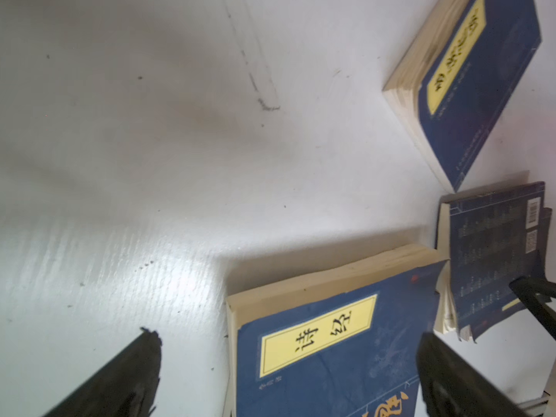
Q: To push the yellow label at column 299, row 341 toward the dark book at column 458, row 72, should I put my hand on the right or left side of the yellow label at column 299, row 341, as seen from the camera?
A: Left.
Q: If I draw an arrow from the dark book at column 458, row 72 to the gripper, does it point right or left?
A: Left.
